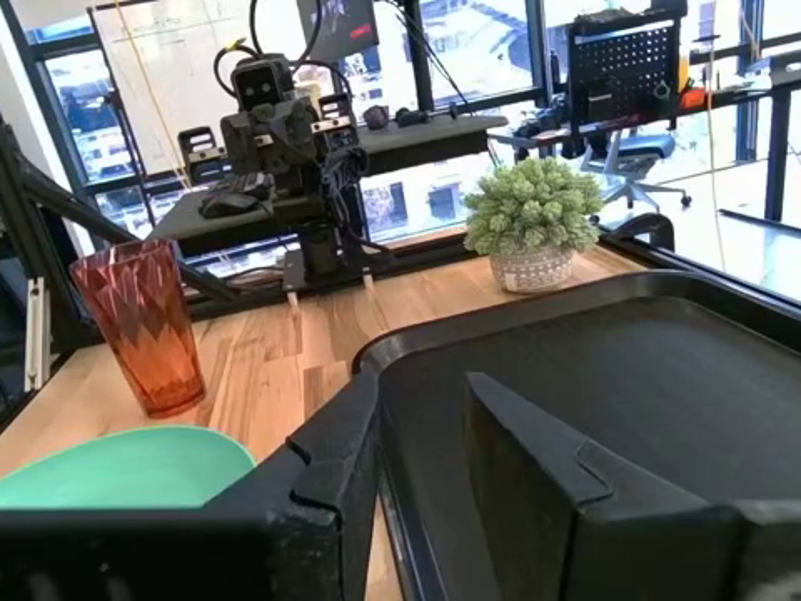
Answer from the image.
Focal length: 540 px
### Which direction, left or right, would you tug the teal round plate seen at (151,468) to get it nearer the middle of the image?
Right

### Suppose a robot drags the black rectangular tray seen at (733,391) a little to the right. Relative to the image, is that away from the centre or toward the centre?
Away from the centre

